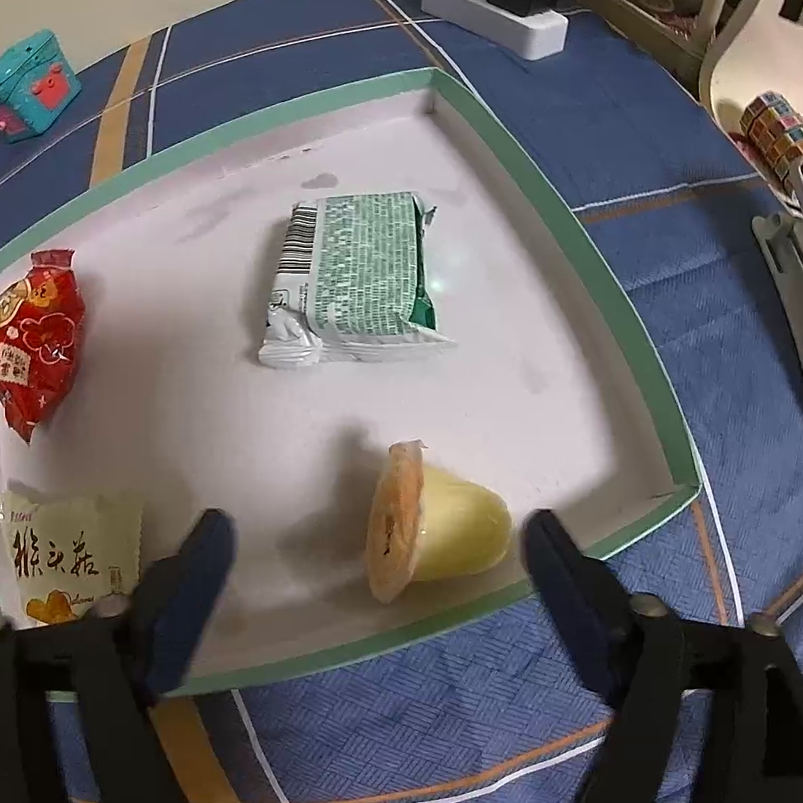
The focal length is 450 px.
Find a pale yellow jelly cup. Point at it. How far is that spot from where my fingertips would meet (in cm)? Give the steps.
Where the fingertips would meet: at (378, 520), depth ≈ 12.9 cm
Pale yellow jelly cup: at (435, 526), depth ≈ 11.1 cm
Ahead = object depth - fingertip depth = 11.1 - 12.9 = -1.8 cm
Right of the fingertips ≈ 1.5 cm
Down from the fingertips ≈ -0.3 cm
Total distance = sqrt(ahead^2 + right^2 + down^2) = sqrt((-1.8)^2 + 1.5^2 + (-0.3)^2) = 2.4 cm
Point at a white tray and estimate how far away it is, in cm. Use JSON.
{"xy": [553, 404], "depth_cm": 15.9}
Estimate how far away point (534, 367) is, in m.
0.164
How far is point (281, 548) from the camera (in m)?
0.152
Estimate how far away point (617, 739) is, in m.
0.040
